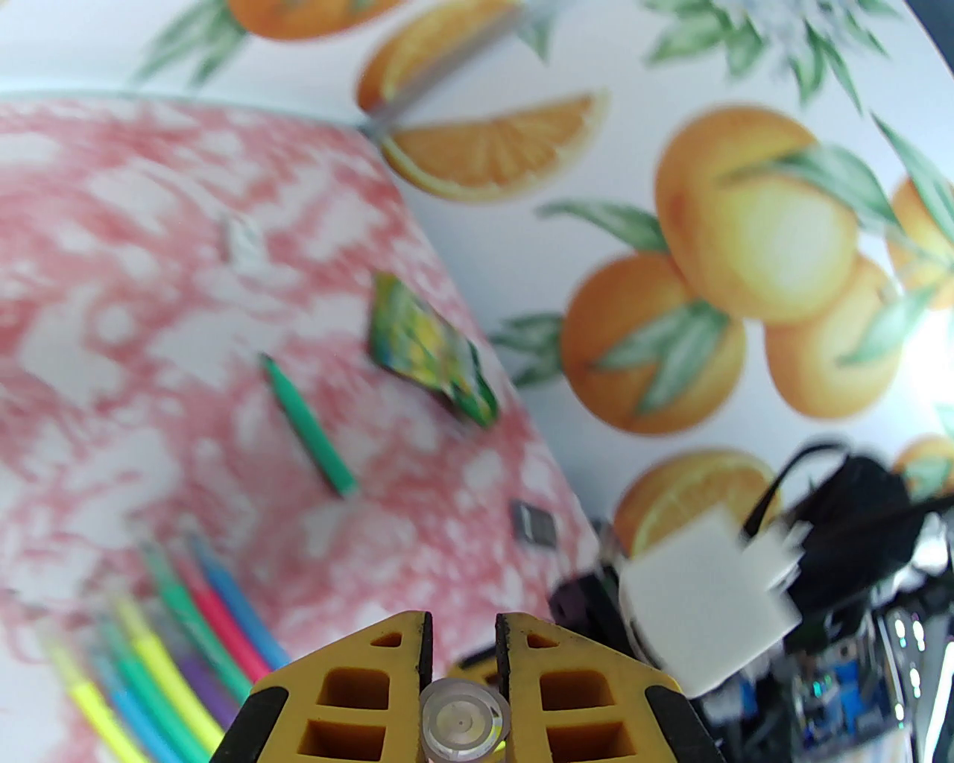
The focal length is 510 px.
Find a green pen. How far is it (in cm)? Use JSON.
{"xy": [293, 404], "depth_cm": 35.0}
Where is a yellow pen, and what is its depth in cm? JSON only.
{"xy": [144, 639], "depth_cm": 18.7}
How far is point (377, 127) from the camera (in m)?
0.700
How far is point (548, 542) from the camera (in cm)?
56.0
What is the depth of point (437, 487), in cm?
45.9
